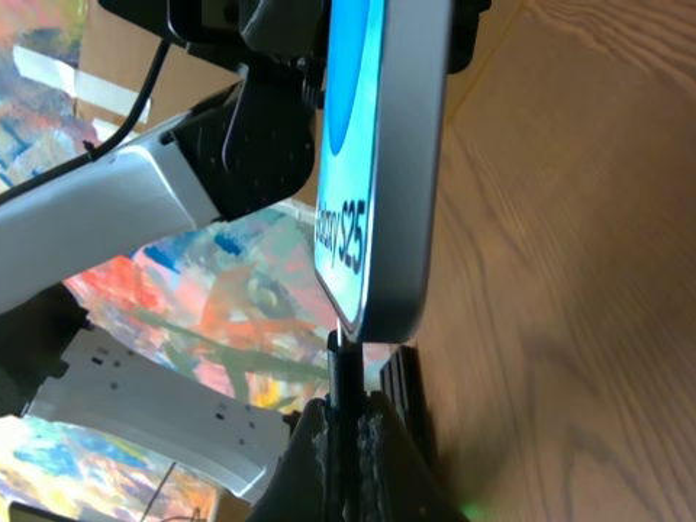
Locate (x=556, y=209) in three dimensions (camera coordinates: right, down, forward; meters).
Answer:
(0.196, -0.049, 0.449)

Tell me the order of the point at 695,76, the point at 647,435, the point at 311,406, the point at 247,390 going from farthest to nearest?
the point at 247,390 → the point at 695,76 → the point at 647,435 → the point at 311,406

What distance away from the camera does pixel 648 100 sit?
1.268 ft

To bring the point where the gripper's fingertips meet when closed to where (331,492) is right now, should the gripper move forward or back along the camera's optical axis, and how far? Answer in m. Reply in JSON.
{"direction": "back", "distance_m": 0.030}

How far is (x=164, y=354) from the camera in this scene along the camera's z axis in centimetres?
115.2

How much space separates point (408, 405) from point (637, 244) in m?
0.296

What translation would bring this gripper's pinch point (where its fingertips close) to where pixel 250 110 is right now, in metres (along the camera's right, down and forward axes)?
(-0.043, -0.105, 0.125)

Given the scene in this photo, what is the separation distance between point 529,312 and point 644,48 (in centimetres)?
25.2

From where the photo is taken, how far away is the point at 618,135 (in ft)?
1.330

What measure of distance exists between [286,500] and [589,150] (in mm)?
455

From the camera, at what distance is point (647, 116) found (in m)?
0.381

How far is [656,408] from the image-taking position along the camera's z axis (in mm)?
288

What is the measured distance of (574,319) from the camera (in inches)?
14.75

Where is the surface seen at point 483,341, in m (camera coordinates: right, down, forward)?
(0.136, 0.081, 0.479)

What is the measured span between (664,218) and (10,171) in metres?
1.021

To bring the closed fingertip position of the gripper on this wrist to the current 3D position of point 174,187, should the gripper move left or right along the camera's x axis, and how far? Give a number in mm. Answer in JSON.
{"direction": "left", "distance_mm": 87}

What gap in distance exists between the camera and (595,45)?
486 millimetres

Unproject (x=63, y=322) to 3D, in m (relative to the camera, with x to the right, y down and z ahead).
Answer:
(-0.213, 0.046, 0.343)

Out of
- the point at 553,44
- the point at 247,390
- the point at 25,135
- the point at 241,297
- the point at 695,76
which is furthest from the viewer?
the point at 247,390

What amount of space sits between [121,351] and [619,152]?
437 millimetres

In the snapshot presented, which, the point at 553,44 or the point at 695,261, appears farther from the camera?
the point at 553,44

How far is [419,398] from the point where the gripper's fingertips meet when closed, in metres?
0.481

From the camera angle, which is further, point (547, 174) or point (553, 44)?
point (553, 44)

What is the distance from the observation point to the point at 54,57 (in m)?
0.751

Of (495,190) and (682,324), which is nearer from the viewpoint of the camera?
(682,324)

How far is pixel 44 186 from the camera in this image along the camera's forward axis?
0.818 feet

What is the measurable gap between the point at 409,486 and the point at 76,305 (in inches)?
14.66
